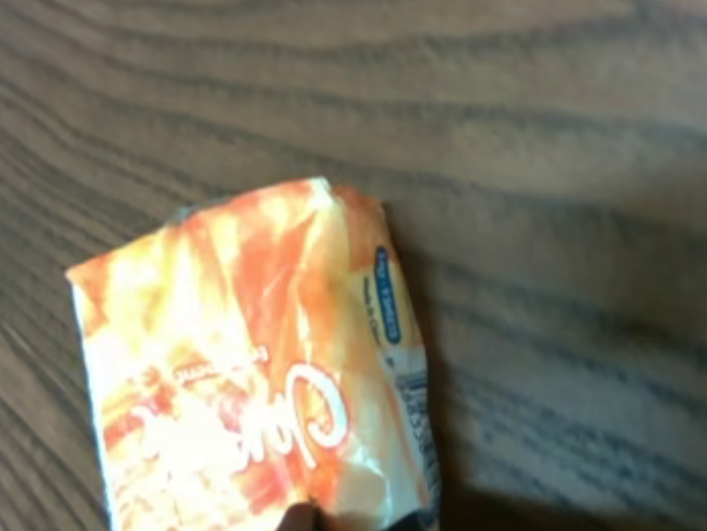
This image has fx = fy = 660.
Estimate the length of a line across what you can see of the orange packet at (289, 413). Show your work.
Real size ≈ 5.2 cm
Endpoints: (100, 451), (424, 386)
Apparent size = sqrt((424 - 100)^2 + (451 - 386)^2) = 330 px
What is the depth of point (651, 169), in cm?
9.9
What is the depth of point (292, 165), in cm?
12.7
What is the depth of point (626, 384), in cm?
9.7
